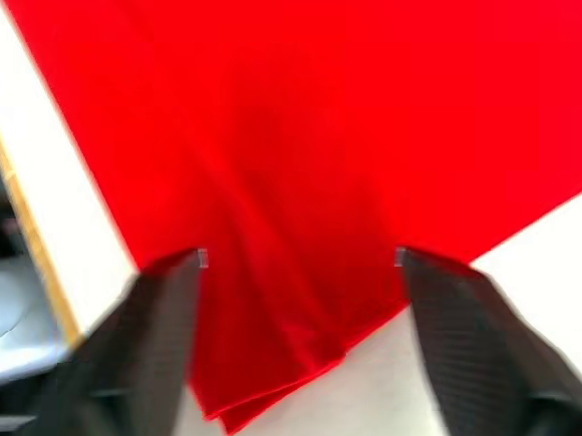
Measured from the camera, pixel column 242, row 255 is 0.12 m away.
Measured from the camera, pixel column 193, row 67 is 0.15 m away.
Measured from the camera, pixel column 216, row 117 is 0.14 m away.
